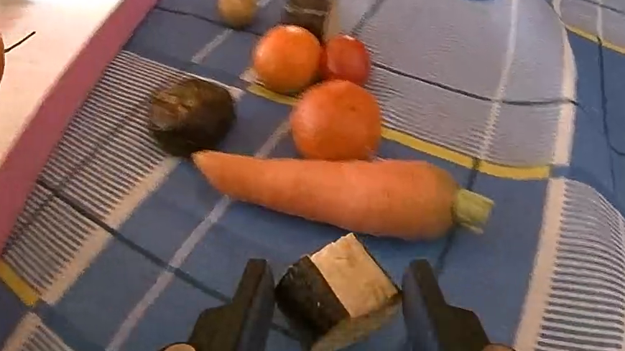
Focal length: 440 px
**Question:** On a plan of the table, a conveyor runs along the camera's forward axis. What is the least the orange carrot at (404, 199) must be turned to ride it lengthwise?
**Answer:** About 76 degrees.

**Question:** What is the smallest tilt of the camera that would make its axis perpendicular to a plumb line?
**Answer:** About 51 degrees.

